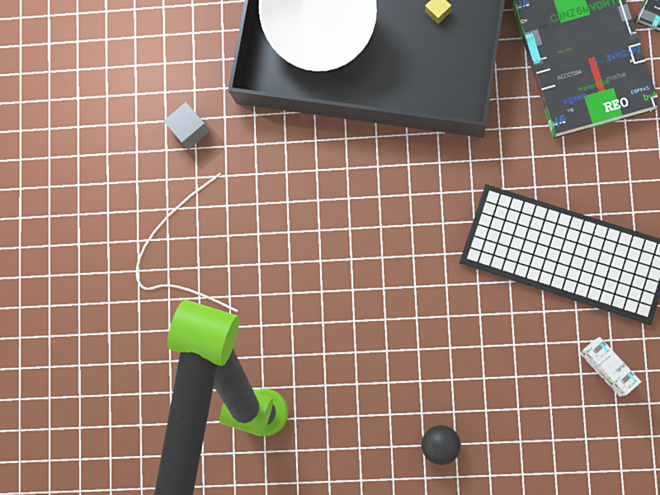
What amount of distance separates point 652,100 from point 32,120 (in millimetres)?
988

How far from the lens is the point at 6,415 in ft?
5.891

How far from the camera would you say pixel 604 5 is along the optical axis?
1.775 metres

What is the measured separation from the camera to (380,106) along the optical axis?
181.2 centimetres

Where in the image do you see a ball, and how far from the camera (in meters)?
[440,445], 1.666 meters

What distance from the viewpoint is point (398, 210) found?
1.786 meters

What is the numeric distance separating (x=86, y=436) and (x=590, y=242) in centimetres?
83.5

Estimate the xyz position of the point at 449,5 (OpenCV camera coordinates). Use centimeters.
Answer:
(18.8, -38.2, 179.7)

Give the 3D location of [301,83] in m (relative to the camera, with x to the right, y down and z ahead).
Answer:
(-0.046, -0.263, 1.831)

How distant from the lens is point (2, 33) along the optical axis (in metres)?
1.897

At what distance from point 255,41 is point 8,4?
42.5cm

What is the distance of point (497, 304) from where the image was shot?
1749 millimetres

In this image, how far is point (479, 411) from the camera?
5.664 ft

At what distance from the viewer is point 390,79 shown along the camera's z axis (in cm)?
181.7

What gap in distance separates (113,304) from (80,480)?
0.912ft
